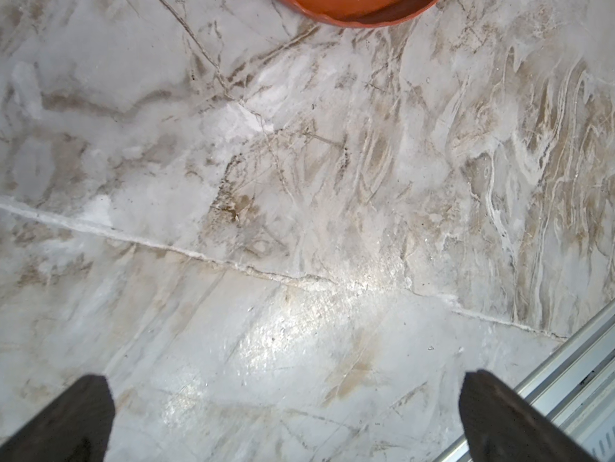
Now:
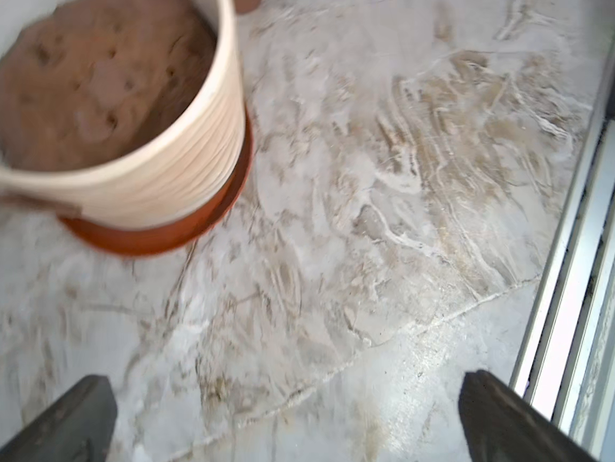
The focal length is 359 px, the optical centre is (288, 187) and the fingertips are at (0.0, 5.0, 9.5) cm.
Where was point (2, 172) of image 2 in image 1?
out of view
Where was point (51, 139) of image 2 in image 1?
out of view
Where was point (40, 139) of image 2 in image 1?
out of view
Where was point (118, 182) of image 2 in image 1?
out of view
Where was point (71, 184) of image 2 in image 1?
out of view
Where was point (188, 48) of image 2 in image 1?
out of view
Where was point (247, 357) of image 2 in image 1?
[289, 201]
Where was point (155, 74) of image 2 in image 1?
out of view
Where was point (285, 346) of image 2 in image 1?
[333, 223]
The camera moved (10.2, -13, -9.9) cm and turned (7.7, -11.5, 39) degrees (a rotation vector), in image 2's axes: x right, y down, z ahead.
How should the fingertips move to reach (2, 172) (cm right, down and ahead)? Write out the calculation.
In image 1: out of view, so can't triangulate
Depth by eye ≈ 20.2 cm
Right of the camera = (x - centre x) × depth / focal length = (2 - 288) × 20.2 / 359 = -16.1 cm
Down from the camera = (y - centre y) × depth / focal length = (172 - 187) × 20.2 / 359 = -0.8 cm
From the fingertips = (right, down, depth) - fingertips = (-16.1, -0.8, 20.2) - (0.0, 5.0, 9.5) = (-16.1, -5.8, 10.7) cm
Between the fingers? no
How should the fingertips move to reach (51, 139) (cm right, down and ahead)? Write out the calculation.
In image 1: out of view, so can't triangulate
Depth by eye ≈ 26.7 cm
Right of the camera ≈ -17.6 cm
Down from the camera ≈ -3.4 cm
From the fingertips = (right, down, depth) - fingertips = (-17.6, -3.4, 26.7) - (0.0, 5.0, 9.5) = (-17.6, -8.4, 17.2) cm
Between the fingers? no
